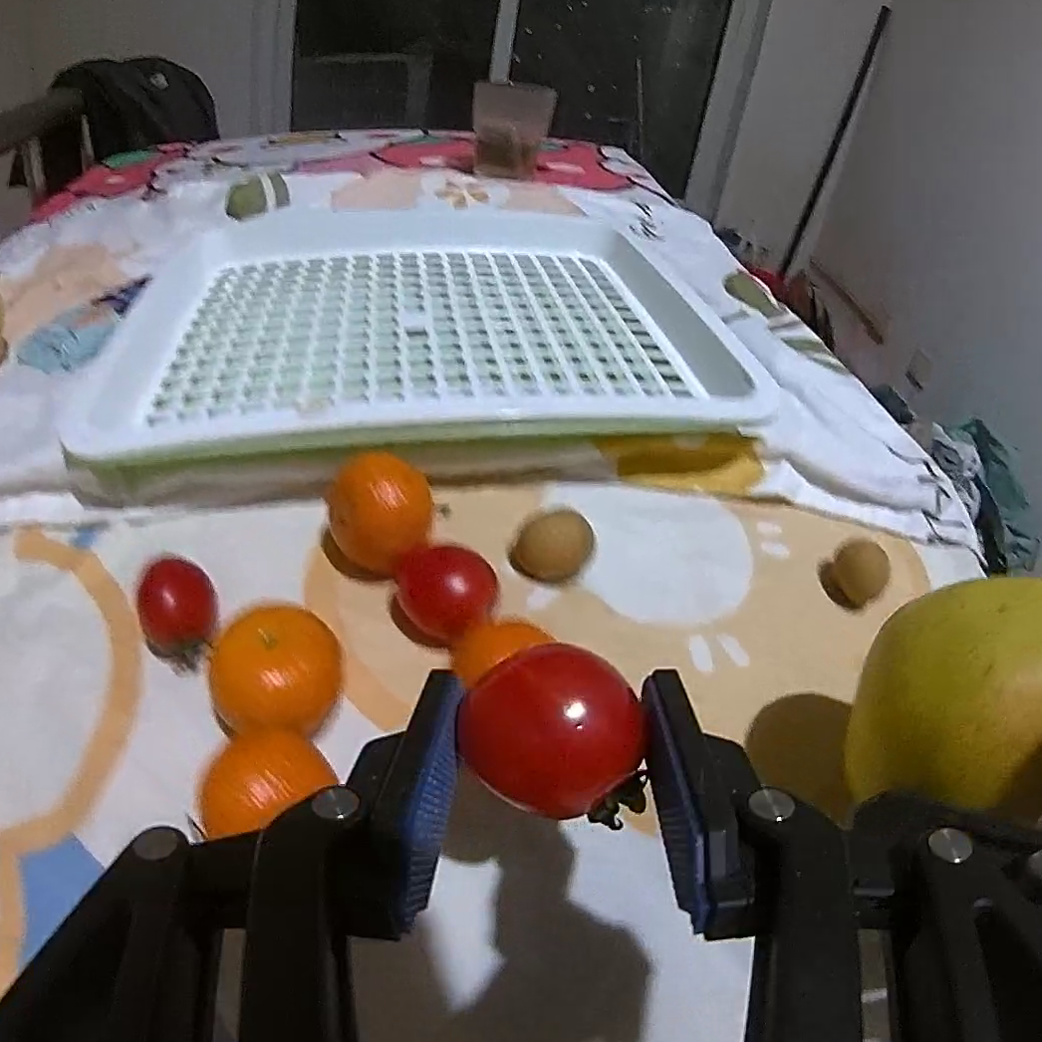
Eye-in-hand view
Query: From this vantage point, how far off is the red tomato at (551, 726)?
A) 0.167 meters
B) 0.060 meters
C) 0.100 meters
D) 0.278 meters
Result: C
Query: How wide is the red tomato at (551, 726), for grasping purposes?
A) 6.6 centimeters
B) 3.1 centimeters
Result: B
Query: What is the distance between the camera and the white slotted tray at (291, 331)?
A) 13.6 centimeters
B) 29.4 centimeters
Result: B
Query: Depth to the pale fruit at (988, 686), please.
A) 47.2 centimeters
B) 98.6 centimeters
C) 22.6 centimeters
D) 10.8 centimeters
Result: D
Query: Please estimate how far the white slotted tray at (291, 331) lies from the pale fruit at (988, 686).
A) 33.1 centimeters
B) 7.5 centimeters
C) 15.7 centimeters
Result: A
